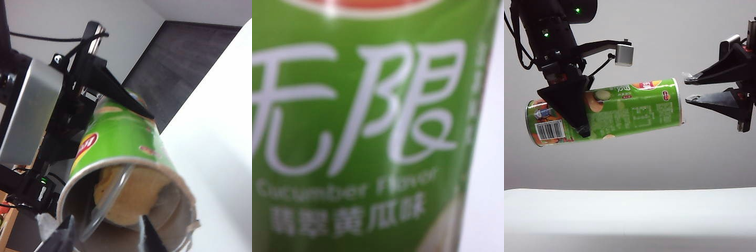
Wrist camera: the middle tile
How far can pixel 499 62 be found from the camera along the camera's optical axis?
245 millimetres

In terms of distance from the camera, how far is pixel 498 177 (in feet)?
0.838

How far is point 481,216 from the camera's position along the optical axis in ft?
0.861

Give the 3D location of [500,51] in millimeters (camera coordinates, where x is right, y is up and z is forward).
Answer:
(125, 76, 244)

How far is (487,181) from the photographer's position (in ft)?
0.846

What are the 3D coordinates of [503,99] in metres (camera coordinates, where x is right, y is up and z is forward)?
(0.131, 0.027, 0.248)

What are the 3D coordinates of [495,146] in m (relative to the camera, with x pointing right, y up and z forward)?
(0.126, -0.022, 0.253)

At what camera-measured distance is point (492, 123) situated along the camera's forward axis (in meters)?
0.252

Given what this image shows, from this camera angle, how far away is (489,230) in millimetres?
262

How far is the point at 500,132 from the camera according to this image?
9.88 inches

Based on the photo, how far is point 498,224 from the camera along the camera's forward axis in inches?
10.23

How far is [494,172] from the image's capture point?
0.839 feet
